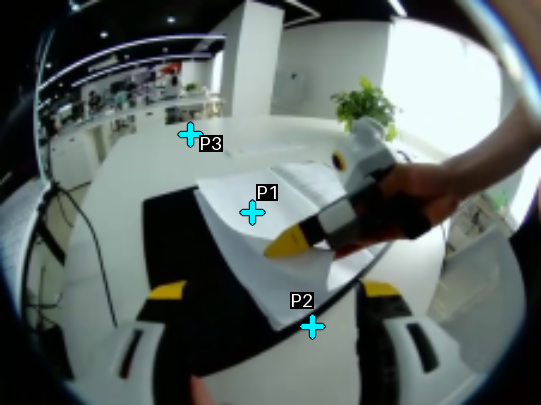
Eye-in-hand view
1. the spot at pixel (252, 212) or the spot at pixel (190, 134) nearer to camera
the spot at pixel (252, 212)
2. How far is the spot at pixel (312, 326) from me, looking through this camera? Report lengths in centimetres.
about 16.2 cm
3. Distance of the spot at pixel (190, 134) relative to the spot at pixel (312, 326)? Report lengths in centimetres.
about 76.5 cm
